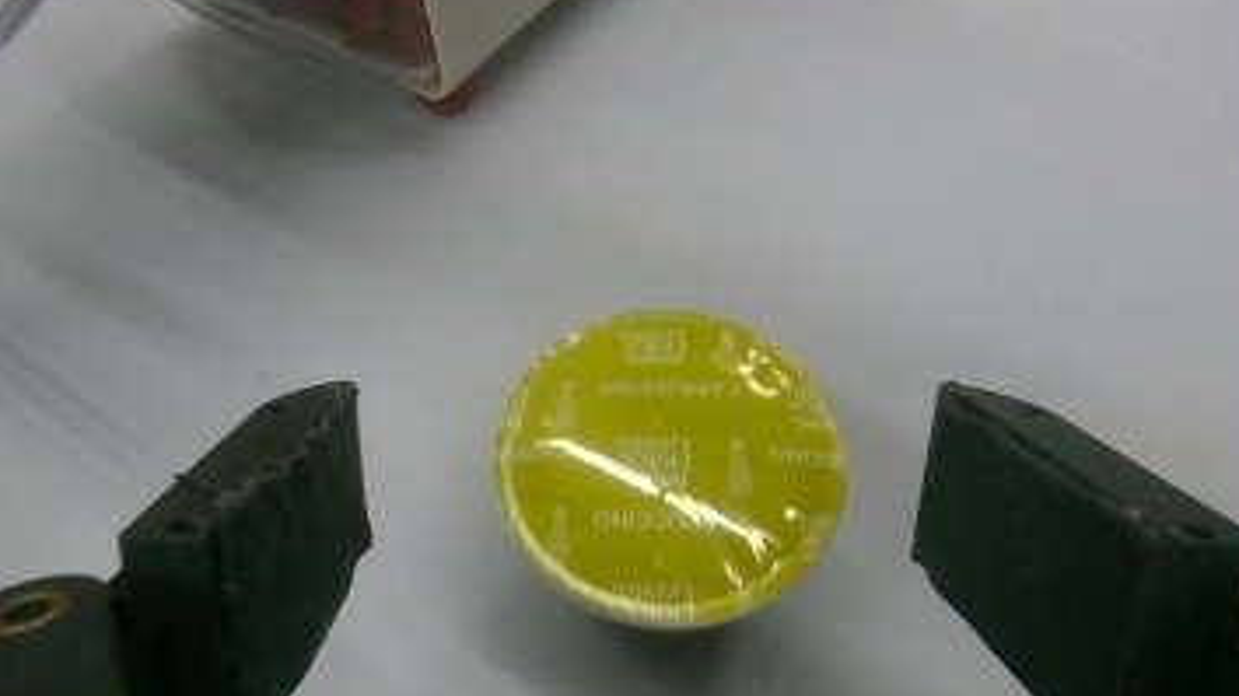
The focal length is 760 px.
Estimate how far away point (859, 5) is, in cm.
23.4
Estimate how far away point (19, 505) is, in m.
0.160
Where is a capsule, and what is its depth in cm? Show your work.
Location: (670, 466)
Edges: (528, 368), (808, 567)
Span in the image = sqrt((808 - 528)^2 + (567 - 368)^2) = 344 px
Physical span ≈ 5.7 cm
Depth = focal length * physical span / span in the image = 760 * 5.7 / 344 = 12.6 cm
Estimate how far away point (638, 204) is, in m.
0.195
